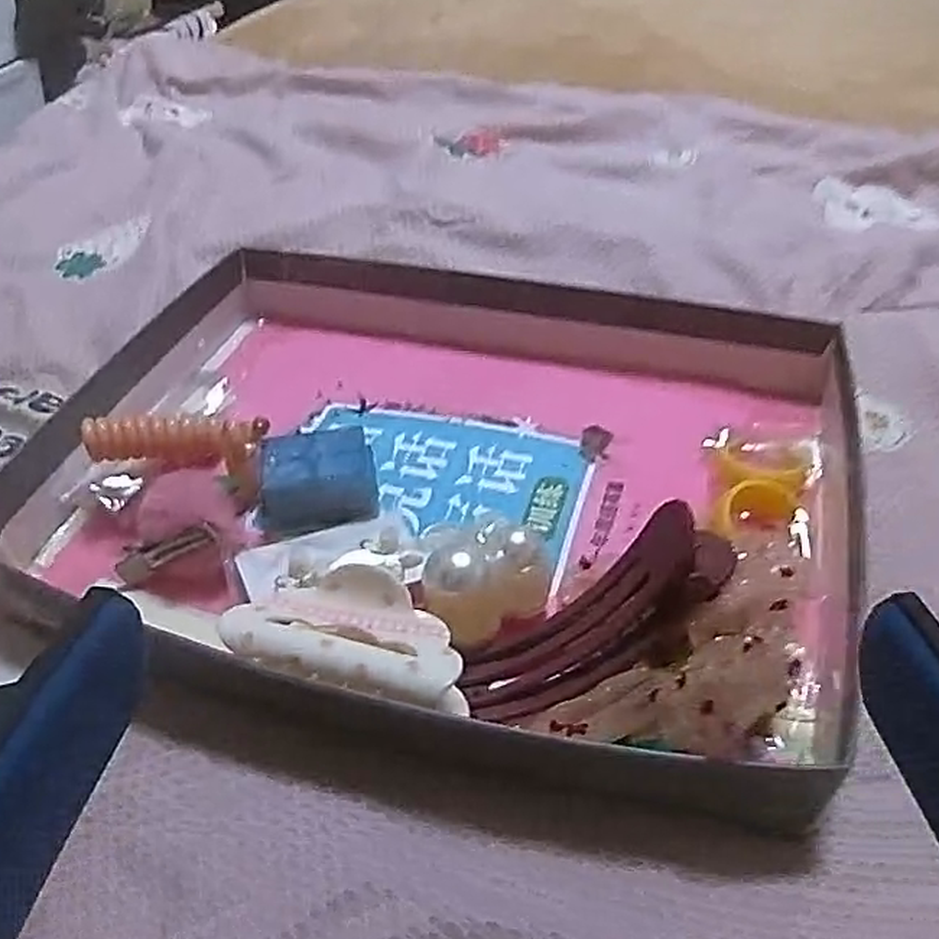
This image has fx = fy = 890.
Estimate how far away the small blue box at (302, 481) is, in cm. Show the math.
Real span ≈ 4.6 cm
Opposite edges: (256, 491), (377, 465)
Span in pixels = sqrt((377 - 256)^2 + (491 - 465)^2) = 124 px
Depth = focal length * real span / span in pixels = 890 * 4.6 / 124 = 33.0 cm
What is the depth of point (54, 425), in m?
0.327
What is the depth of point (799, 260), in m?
0.476
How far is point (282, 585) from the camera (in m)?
0.284
